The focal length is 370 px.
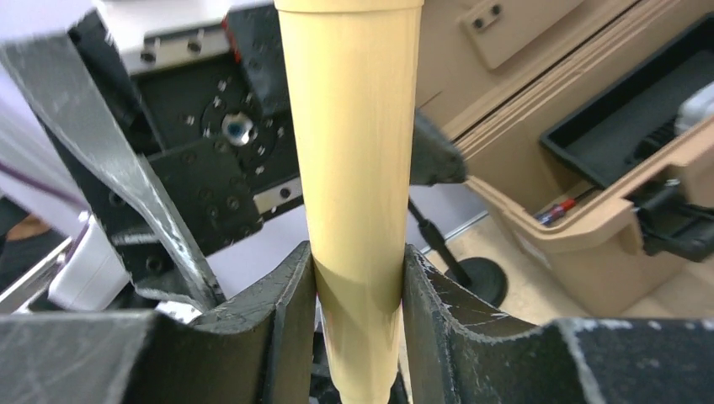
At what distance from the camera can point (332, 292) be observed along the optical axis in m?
0.123

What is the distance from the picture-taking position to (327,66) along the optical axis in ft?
0.268

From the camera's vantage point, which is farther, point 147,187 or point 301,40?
point 147,187

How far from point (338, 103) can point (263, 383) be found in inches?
2.43

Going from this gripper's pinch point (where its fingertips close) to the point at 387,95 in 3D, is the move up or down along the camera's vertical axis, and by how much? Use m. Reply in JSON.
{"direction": "up", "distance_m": 0.053}

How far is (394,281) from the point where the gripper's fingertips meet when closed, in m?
0.027

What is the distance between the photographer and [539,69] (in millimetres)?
511

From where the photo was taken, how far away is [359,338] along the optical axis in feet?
0.429

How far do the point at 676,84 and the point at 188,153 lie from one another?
0.622 meters

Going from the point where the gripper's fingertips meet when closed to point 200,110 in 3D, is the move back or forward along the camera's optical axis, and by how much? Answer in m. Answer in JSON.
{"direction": "forward", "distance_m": 0.026}

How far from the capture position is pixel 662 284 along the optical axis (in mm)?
399

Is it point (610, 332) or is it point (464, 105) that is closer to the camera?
point (610, 332)

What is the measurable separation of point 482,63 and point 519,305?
33.9 centimetres

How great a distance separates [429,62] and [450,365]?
0.503 m

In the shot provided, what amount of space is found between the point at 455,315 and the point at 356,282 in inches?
1.61

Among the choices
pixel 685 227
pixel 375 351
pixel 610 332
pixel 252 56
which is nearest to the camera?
pixel 610 332

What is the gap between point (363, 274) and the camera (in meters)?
0.115

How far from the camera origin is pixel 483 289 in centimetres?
51.9

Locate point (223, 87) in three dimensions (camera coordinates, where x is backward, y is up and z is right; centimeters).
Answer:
(-17.8, 5.9, -6.9)

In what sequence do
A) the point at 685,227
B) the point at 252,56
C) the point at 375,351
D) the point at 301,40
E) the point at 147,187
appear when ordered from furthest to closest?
the point at 685,227 > the point at 252,56 > the point at 375,351 > the point at 147,187 > the point at 301,40

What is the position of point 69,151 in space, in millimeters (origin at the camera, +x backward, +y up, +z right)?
(-132, 20, -107)

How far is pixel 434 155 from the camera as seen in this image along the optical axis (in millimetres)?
146

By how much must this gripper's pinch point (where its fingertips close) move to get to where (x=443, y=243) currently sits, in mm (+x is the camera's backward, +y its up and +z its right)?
(-347, -23, 109)

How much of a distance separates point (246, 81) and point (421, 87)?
385mm

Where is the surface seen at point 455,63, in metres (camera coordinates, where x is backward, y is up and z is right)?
(-0.513, 0.202, 0.129)

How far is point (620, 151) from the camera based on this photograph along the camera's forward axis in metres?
0.489
